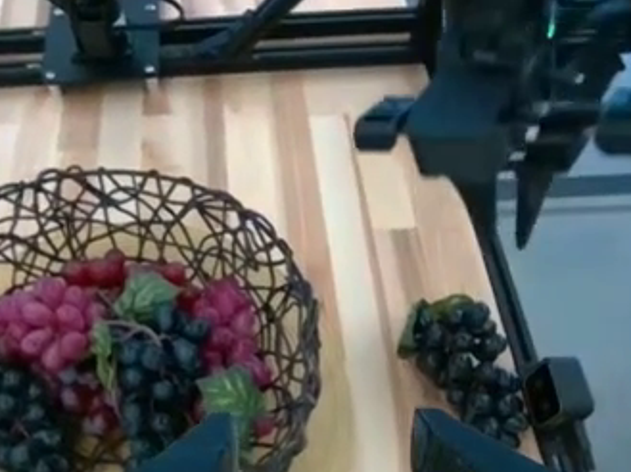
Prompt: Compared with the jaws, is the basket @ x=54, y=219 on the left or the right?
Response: Going by the photo, left.

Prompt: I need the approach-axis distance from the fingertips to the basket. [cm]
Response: About 40.5 centimeters along the axis.

